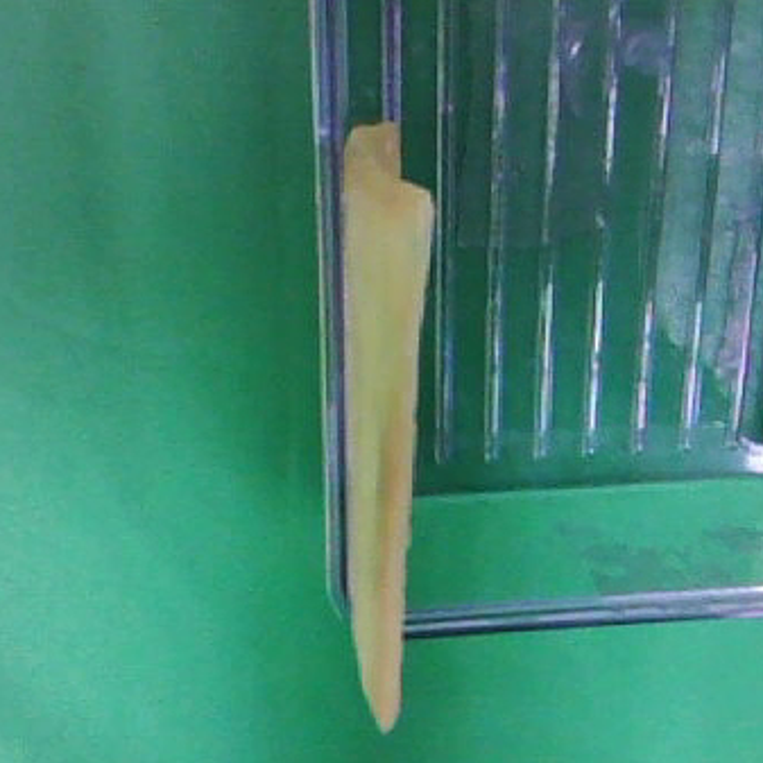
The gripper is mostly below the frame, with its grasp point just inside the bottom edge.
Prompt: Moving forward 6cm along where it's aimed, does the hand stay short of the bread slice near (388,211)?
Response: No

Prompt: how much sideways and how much vertical for the gripper to target the bread slice near (388,211)
[cm]
Response: Right by 0.3cm, then up by 5.0cm

